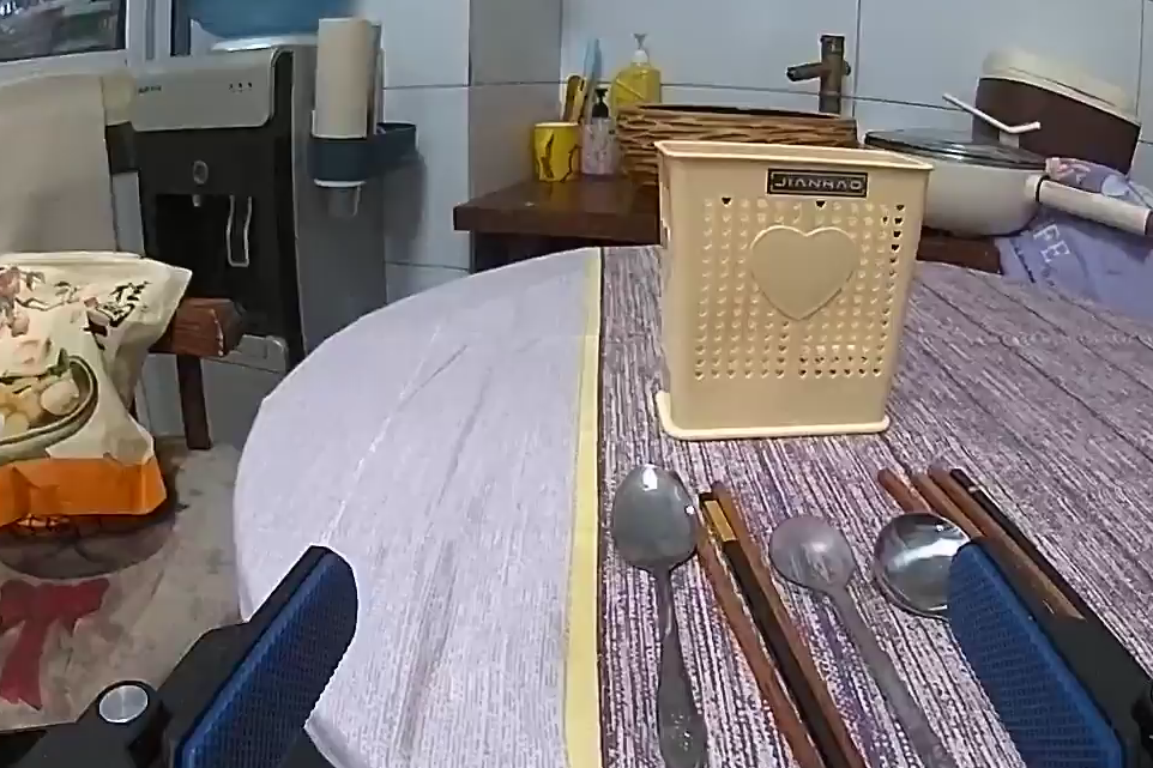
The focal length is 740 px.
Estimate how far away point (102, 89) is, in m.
0.85
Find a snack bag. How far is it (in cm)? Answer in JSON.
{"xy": [65, 338], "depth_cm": 44.1}
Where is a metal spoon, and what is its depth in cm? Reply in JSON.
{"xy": [651, 516], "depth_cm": 30.0}
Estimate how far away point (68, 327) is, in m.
0.45
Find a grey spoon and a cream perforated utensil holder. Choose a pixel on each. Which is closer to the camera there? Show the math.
Grey spoon: pixel (917, 549), depth ≈ 27.0 cm
Cream perforated utensil holder: pixel (790, 247), depth ≈ 36.7 cm
Depths: 27.0 < 36.7
Closer to the camera: grey spoon
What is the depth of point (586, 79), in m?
1.37
